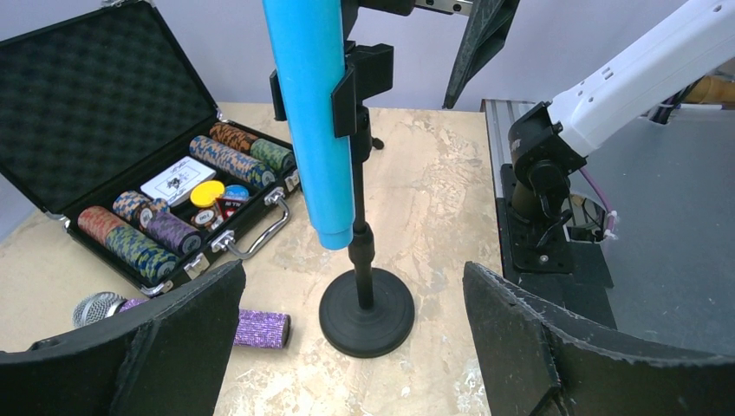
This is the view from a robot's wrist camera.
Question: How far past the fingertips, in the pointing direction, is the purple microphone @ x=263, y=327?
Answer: ~0.089m

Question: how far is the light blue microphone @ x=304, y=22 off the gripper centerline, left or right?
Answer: left: 0.021m

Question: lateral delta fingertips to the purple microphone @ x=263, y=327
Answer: left: 0.107m

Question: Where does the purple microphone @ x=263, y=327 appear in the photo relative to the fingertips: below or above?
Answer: below

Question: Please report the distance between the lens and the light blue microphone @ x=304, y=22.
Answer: ~0.159m

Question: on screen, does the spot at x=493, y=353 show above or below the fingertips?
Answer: below

